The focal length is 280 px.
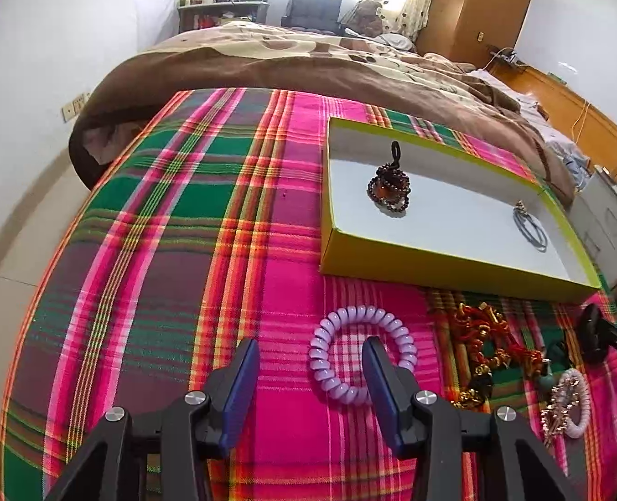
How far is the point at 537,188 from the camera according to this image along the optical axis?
0.832 feet

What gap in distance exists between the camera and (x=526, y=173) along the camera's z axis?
0.352 m

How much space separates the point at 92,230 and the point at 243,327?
0.126 metres

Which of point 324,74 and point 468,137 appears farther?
point 324,74

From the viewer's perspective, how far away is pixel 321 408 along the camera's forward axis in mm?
110

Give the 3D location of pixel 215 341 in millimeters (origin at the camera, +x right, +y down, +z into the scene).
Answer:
(-44, 42, 123)

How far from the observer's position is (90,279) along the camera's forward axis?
12.7cm

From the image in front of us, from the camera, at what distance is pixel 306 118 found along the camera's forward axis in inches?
11.59

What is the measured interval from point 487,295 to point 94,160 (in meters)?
0.979

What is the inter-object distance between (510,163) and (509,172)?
15.7 cm

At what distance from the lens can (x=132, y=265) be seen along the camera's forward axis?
5.52 inches

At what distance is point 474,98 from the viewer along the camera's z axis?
0.956 meters

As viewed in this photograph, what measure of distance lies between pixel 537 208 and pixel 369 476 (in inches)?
13.64

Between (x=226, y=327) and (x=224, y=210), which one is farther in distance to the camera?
(x=224, y=210)

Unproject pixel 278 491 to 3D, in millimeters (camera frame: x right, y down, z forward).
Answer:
(-13, 98, 83)

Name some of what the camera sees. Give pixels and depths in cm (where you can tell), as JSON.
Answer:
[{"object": "dark bead bracelet", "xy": [388, 187]}, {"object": "yellow-green box", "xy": [430, 266], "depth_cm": 14.4}, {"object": "lilac spiral hair tie", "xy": [361, 353]}, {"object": "wall", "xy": [19, 134]}, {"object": "grey hair tie", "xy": [530, 225]}, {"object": "pink spiral tie", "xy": [573, 403]}]

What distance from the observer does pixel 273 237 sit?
0.170 m

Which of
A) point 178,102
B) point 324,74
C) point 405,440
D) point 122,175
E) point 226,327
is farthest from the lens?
point 324,74
